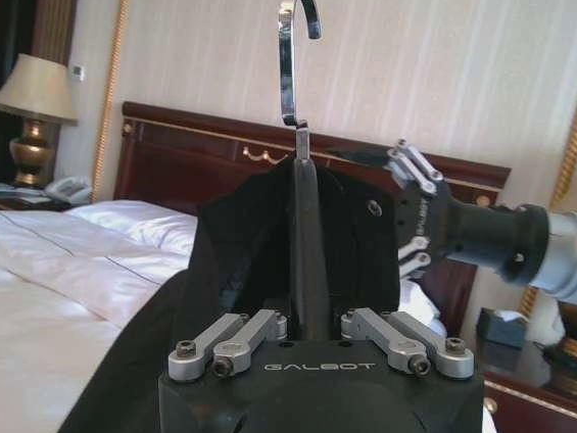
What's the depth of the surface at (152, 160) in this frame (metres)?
2.19 metres
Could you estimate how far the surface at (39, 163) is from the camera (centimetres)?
231 centimetres
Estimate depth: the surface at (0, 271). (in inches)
43 inches
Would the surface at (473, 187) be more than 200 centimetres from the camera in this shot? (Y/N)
N
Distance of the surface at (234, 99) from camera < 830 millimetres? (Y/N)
N
